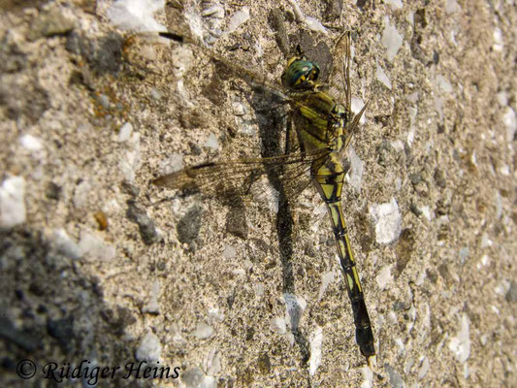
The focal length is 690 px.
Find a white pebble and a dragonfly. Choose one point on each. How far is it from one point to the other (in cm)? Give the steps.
White pebble: pixel (315, 350), depth: about 10.4 cm
Dragonfly: pixel (299, 167), depth: about 10.8 cm
Gap in the image plane: about 2.8 cm
Depth gap = 10.8 - 10.4 = 0.4 cm
Straight-line distance = sqrt(gap in the image plane^2 + depth gap^2) = sqrt(2.8^2 + 0.4^2) = 2.8 cm
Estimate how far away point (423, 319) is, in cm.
12.0
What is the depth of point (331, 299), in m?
0.108
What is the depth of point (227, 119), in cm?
9.9
